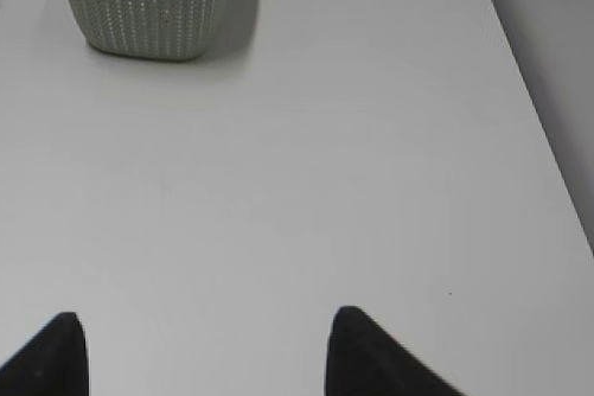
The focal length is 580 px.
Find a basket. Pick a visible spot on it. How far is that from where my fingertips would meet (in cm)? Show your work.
Where the fingertips would meet: at (211, 356), depth: about 12.1 cm
Basket: at (157, 25), depth: about 50.7 cm
Forward = object depth - fingertip depth = 50.7 - 12.1 = 38.6 cm
Right of the fingertips: about -5.1 cm
Down from the fingertips: about -20.7 cm
Total distance = sqrt(forward^2 + right^2 + down^2) = sqrt(38.6^2 + (-5.1)^2 + (-20.7)^2) = 44.1 cm
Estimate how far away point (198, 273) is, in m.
0.398
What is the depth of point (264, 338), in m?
0.369
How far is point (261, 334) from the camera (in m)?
0.371
